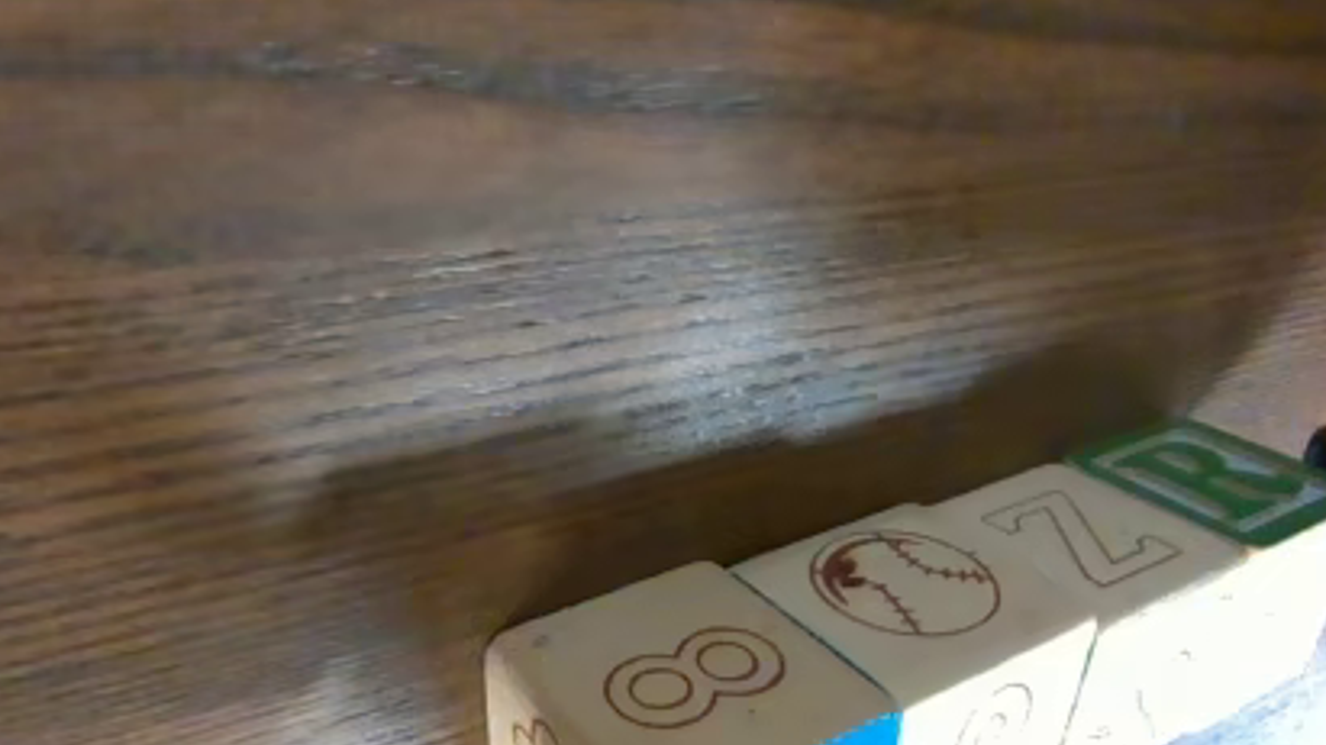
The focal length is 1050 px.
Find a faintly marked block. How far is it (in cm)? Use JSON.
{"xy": [692, 733], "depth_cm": 9.6}
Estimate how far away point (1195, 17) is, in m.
0.125
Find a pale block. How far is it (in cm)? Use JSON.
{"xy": [1130, 556], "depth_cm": 12.4}
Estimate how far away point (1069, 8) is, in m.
0.113
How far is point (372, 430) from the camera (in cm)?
9.2
